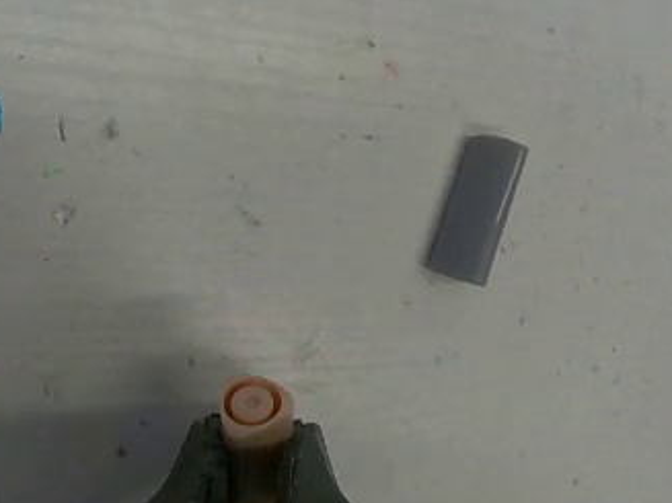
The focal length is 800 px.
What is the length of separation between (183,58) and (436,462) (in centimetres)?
10.4

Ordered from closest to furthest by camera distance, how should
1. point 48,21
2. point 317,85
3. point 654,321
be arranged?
point 48,21 → point 317,85 → point 654,321

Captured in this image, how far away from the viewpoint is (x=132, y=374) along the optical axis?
144mm

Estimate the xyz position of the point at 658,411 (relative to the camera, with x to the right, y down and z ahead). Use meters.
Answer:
(0.087, 0.043, 0.215)

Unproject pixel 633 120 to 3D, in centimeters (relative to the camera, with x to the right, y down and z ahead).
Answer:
(7.0, -3.1, 19.2)

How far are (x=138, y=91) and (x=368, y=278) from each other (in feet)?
0.193

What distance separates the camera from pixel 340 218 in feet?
0.522

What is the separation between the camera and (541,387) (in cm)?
19.3

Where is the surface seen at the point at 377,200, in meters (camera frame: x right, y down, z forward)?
(0.008, -0.010, 0.162)

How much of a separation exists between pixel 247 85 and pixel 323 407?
66 millimetres

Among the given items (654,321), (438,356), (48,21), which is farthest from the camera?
(654,321)

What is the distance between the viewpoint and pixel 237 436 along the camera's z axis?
0.124 metres

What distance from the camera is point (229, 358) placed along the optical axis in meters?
0.153

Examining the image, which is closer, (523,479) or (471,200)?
(471,200)

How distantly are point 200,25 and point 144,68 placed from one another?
1.2 centimetres

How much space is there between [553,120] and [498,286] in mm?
39

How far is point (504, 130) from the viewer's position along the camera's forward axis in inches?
6.87

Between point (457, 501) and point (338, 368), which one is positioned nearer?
point (338, 368)

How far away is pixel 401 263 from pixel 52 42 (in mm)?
79

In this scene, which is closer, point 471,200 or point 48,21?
point 48,21

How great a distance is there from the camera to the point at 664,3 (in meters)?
0.190

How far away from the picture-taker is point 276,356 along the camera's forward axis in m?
0.157

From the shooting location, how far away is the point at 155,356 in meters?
0.146
